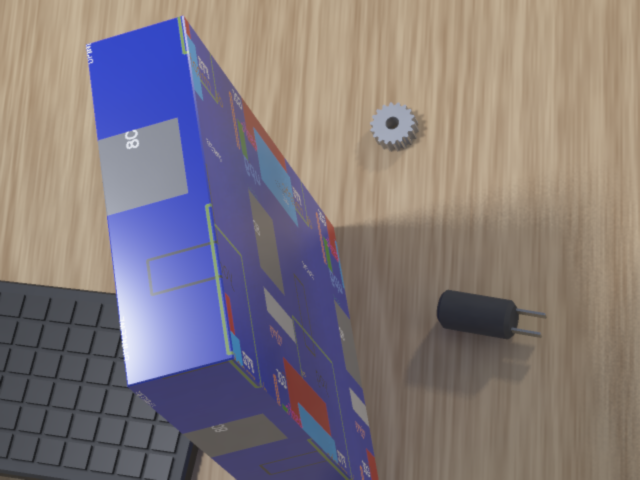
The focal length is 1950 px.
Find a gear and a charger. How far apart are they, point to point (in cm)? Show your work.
Gear: pixel (396, 134), depth ~ 127.1 cm
Charger: pixel (482, 315), depth ~ 118.9 cm
Difference in the image plane ~ 12.5 cm
Depth difference = 127.1 - 118.9 = 8.2 cm
Straight-line distance = sqrt(difference in the image plane**2 + depth difference**2) = sqrt(12.5**2 + 8.2**2) = 14.9 cm
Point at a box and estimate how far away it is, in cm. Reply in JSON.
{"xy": [223, 268], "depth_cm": 95.9}
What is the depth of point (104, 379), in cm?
125.7
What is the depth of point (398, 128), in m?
1.27
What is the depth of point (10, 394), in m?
1.27
